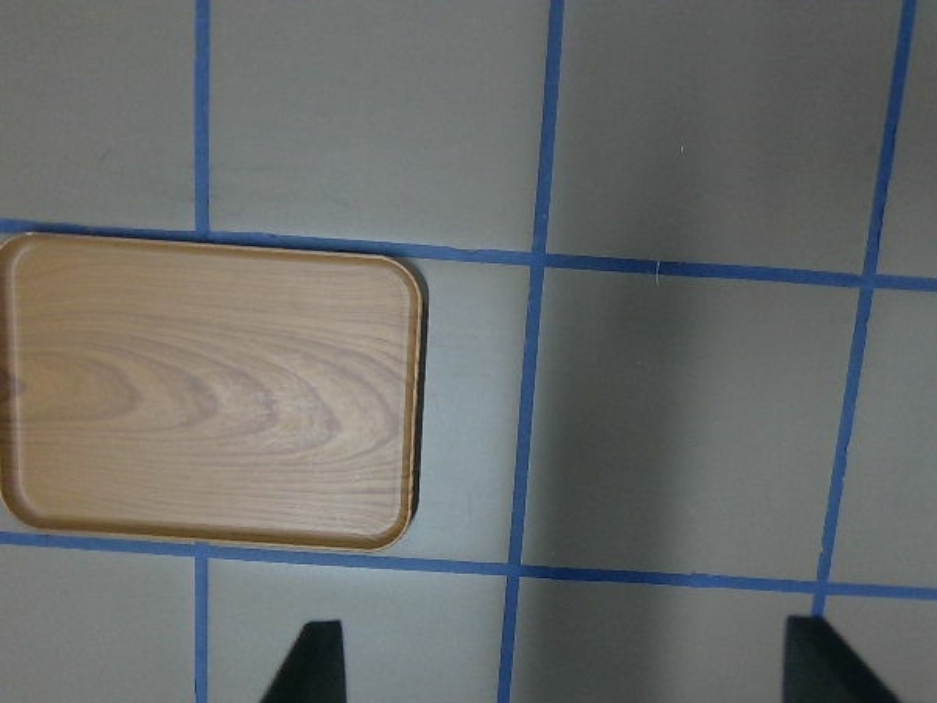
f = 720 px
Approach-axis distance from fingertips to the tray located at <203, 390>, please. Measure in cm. Roughly 37.7 cm
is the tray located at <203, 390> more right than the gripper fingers Nope
